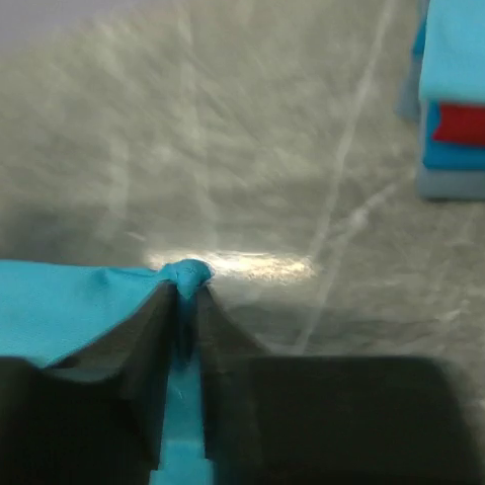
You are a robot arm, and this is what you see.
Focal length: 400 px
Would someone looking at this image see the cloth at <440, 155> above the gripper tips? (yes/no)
yes
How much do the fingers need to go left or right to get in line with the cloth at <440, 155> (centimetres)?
18.1 cm to the right
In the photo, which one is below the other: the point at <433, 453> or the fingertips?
the point at <433, 453>
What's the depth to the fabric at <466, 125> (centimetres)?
25.8 cm
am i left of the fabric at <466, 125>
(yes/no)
yes
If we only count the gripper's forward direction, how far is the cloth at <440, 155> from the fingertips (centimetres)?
15.3 cm
